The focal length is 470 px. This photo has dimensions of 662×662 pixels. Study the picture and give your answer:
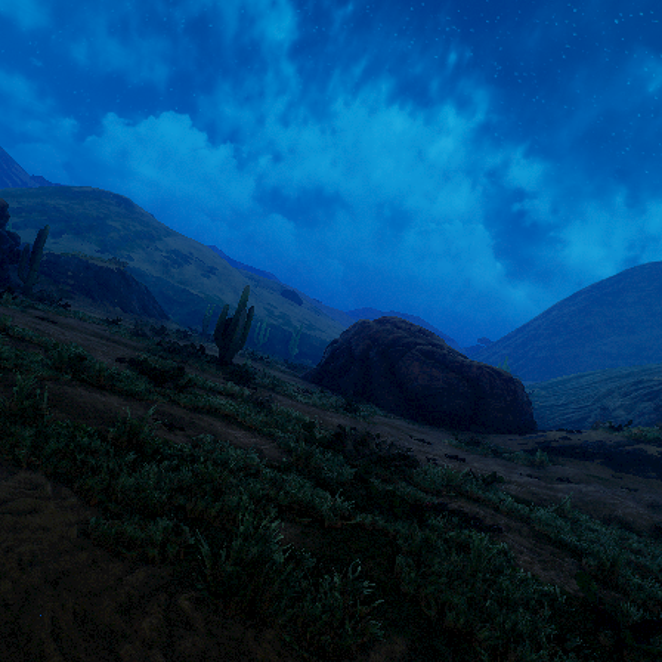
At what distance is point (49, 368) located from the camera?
6653mm

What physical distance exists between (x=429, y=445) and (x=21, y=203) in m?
76.8

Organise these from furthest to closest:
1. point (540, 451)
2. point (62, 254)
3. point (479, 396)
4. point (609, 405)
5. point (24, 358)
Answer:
point (609, 405), point (62, 254), point (479, 396), point (540, 451), point (24, 358)

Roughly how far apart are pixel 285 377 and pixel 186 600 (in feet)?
66.5

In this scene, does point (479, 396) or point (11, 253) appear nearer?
point (479, 396)

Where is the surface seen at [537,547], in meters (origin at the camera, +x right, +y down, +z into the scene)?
(2.67, 2.85, 6.34)

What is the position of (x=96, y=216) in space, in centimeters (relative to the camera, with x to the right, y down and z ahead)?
(-3657, -1768, 7146)

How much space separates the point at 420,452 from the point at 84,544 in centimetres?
938

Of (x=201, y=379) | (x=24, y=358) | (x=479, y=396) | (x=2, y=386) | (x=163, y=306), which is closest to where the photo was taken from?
(x=2, y=386)

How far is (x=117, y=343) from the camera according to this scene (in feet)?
43.6

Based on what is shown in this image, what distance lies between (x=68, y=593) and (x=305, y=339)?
67969 millimetres

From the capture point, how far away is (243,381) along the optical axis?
1363 centimetres

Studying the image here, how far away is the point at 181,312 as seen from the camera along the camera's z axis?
60.7m

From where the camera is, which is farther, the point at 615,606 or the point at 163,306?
the point at 163,306

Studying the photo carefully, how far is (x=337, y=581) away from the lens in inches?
117

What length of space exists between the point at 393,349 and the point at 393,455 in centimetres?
1545

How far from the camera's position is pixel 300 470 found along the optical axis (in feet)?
18.0

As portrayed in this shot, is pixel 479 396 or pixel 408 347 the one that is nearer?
pixel 479 396

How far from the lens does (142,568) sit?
2.55 metres

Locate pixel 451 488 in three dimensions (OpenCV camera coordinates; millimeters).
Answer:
(1970, 2642, 7953)

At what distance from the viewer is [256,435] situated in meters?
7.39

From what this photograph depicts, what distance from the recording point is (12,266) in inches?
1183

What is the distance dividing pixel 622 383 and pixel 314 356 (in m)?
35.9
